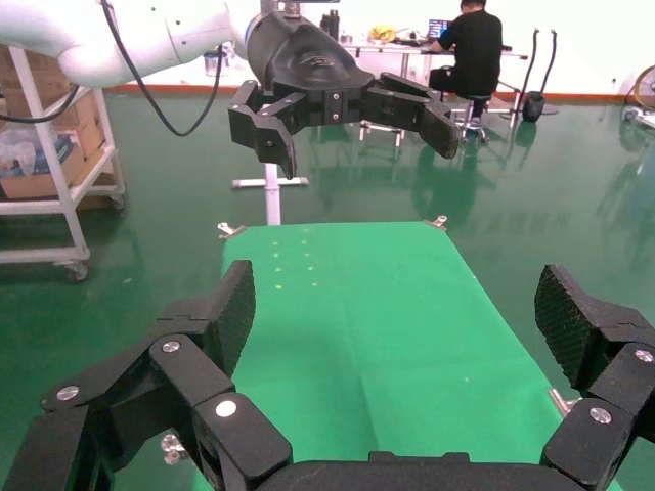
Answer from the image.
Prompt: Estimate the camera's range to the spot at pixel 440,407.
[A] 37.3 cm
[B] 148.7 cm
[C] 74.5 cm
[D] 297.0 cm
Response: [C]

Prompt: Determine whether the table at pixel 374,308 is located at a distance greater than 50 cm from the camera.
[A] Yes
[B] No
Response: [A]

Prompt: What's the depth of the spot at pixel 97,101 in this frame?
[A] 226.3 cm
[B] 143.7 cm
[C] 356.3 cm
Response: [A]

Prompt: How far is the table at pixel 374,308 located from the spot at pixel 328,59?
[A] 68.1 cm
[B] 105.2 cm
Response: [A]

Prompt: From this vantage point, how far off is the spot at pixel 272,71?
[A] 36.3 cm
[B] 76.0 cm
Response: [A]

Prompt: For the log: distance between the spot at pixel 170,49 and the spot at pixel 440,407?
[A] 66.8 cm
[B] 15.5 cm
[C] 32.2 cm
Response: [A]

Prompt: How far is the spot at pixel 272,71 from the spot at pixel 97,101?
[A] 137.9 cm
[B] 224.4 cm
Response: [B]

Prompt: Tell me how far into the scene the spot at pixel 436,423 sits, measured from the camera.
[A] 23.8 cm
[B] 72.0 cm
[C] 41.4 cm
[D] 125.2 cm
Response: [B]

